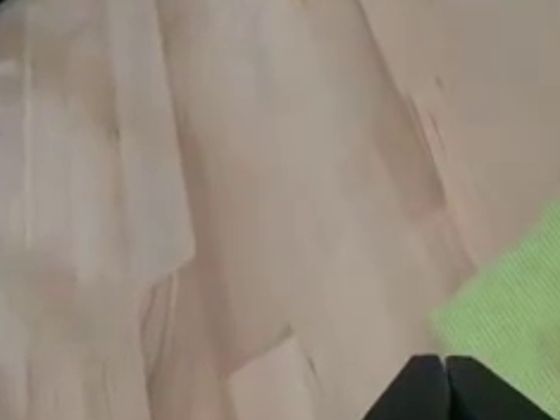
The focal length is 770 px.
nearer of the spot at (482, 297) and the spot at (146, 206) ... the spot at (482, 297)
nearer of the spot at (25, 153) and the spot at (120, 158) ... the spot at (120, 158)
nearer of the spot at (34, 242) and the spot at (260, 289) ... the spot at (260, 289)
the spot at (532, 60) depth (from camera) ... 0.35 metres
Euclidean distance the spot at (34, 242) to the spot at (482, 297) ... 0.34 metres
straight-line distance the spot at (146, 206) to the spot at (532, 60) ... 0.25 metres
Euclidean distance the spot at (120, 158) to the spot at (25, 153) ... 0.12 metres
